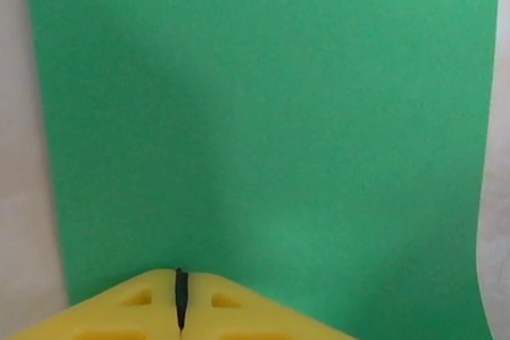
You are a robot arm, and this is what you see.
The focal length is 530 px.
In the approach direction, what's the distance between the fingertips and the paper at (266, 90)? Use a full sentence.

The paper at (266, 90) lies ahead of the gripper tips, along the gripper axis, by 0.6 in.

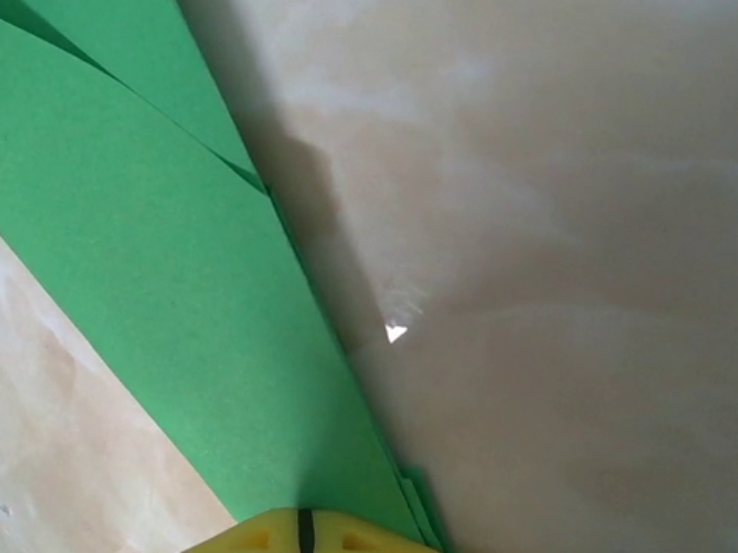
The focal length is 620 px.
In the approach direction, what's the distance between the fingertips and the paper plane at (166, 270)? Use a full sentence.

The paper plane at (166, 270) lies ahead of the gripper tips, along the gripper axis, by 0.5 in.

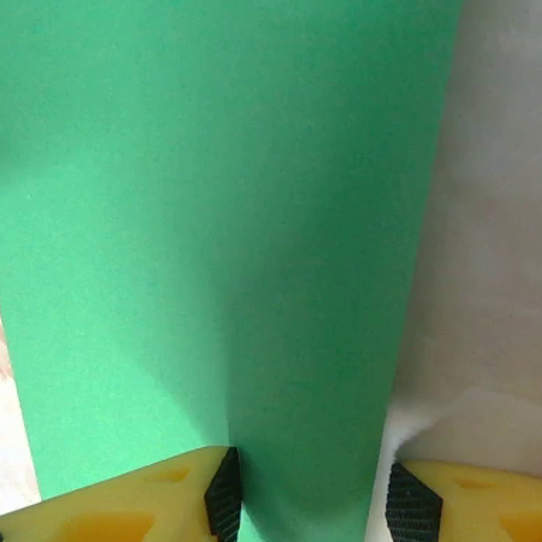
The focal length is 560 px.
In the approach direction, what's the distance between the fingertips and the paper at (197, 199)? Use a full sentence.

The paper at (197, 199) lies ahead of the gripper tips, along the gripper axis, by 0.3 in.

